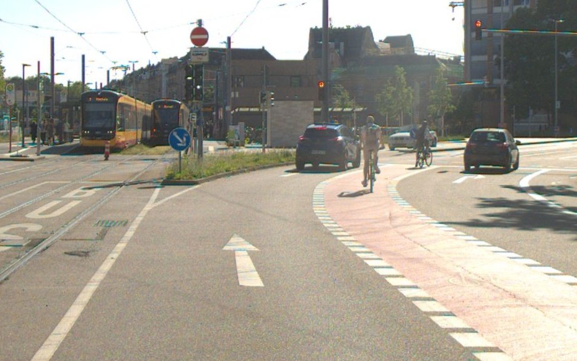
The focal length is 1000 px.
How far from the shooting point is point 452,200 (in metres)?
22.6

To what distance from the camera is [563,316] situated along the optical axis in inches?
336

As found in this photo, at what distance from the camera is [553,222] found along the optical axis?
17.7 m

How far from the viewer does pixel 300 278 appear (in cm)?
1053

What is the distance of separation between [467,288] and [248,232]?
5622 millimetres

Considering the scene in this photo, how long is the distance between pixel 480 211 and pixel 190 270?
33.9ft

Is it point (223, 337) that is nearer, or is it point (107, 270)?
point (223, 337)

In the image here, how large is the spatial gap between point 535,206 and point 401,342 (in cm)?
1517

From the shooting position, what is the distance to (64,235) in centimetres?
1429

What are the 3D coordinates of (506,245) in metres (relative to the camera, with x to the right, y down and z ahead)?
(2.96, 0.84, 13.83)

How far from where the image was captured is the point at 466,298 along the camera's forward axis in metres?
9.44

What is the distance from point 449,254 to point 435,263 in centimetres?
98

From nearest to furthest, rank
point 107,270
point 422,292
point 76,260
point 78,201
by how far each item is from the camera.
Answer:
point 422,292 < point 107,270 < point 76,260 < point 78,201

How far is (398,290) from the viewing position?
9.72m

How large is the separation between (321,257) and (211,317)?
3.76 m

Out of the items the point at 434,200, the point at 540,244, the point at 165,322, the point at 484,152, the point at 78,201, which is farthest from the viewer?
the point at 484,152

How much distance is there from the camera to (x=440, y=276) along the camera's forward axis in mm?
10660

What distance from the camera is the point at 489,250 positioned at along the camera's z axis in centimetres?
1311

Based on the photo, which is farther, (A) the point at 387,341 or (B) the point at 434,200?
(B) the point at 434,200

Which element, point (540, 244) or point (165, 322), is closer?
point (165, 322)

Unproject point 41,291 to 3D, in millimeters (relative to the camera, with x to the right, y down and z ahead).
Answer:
(-2302, 988, 9285)

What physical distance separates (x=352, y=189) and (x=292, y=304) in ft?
55.3

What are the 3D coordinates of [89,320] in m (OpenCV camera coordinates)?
(-1.58, 1.05, 7.95)
